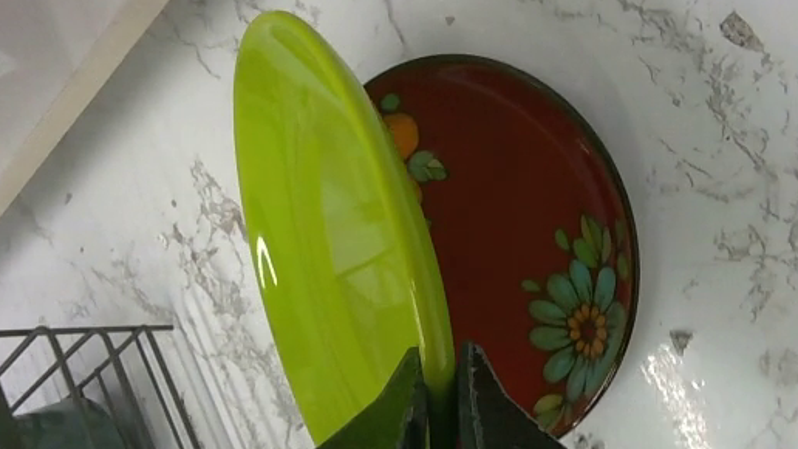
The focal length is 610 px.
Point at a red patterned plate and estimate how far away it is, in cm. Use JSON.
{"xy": [517, 183], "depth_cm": 22.5}
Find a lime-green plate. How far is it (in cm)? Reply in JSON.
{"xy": [339, 237], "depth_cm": 20.1}
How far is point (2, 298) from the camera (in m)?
0.50
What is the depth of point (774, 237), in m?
0.19
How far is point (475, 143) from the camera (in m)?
0.23
